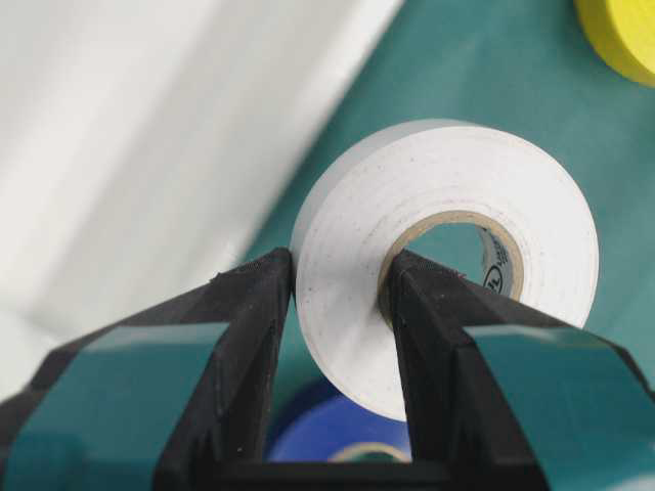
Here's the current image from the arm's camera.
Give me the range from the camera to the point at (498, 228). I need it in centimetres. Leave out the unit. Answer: 14.9
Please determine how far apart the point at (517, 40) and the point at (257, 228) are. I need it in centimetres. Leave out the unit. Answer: 11.2
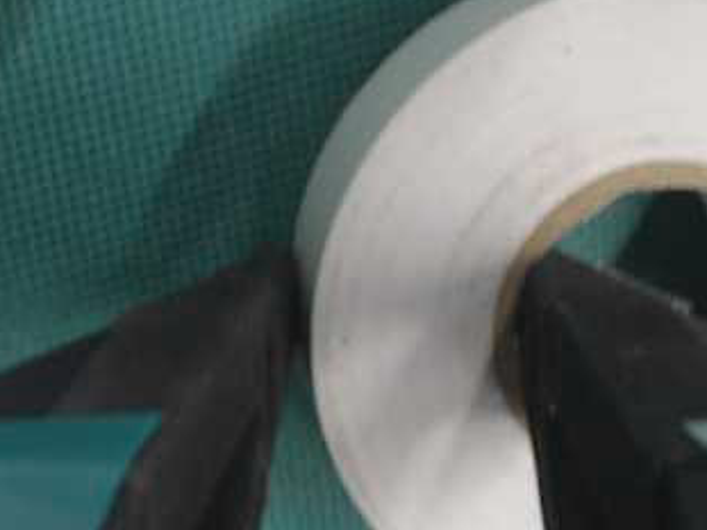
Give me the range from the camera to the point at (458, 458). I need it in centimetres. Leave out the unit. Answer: 15.7
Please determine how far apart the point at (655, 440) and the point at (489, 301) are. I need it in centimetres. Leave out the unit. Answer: 5.2
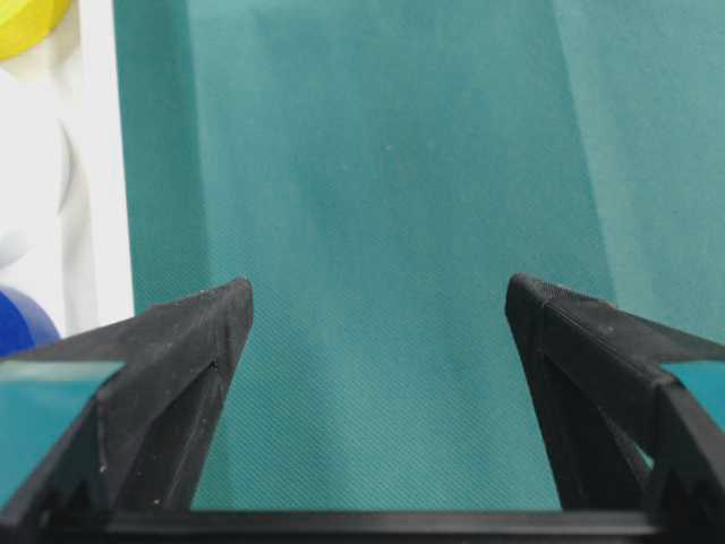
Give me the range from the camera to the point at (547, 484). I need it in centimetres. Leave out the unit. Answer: 22.7
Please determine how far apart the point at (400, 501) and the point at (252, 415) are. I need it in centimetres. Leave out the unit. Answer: 5.6
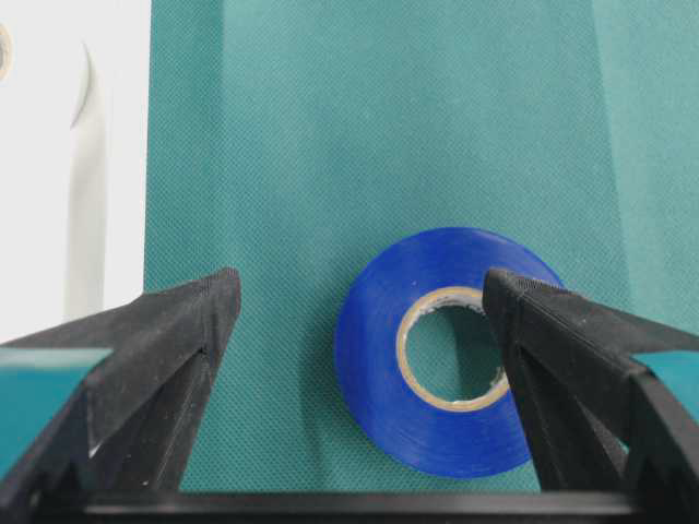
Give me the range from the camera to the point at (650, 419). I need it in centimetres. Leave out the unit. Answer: 8.8
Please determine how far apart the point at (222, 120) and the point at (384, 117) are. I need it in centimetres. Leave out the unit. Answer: 5.8
